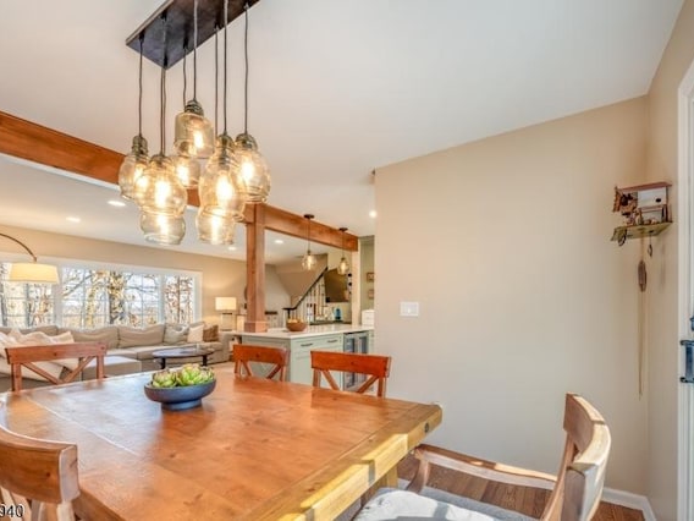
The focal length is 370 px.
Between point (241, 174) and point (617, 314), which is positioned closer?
point (241, 174)

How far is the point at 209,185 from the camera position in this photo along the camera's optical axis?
165cm

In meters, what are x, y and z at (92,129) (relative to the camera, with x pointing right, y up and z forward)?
(-1.73, 0.89, 2.49)

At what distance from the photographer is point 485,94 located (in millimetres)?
2088

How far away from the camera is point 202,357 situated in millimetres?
6249

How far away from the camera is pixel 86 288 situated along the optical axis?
6617 mm

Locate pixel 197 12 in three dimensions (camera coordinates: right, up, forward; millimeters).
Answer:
(-593, 982, 1454)

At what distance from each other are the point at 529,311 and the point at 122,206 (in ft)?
15.3

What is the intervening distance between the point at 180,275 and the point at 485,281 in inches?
279

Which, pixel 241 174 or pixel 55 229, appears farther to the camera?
pixel 55 229

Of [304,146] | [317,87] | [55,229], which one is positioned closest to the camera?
[317,87]

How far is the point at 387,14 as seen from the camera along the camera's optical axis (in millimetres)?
1491

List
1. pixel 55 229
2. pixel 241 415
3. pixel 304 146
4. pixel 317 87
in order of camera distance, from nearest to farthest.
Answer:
pixel 241 415
pixel 317 87
pixel 304 146
pixel 55 229

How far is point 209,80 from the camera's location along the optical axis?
195 centimetres

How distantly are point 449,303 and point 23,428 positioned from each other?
7.93ft

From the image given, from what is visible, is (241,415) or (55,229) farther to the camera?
(55,229)

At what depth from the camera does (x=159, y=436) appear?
1234mm

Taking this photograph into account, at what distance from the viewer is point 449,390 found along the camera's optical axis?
2.70 m

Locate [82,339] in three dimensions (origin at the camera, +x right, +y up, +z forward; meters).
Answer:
(-4.11, -1.23, 5.71)

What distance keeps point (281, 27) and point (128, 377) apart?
6.78 ft

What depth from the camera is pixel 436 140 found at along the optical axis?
2681 mm

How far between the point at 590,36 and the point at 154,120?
247cm

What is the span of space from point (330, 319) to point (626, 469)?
4.83 metres
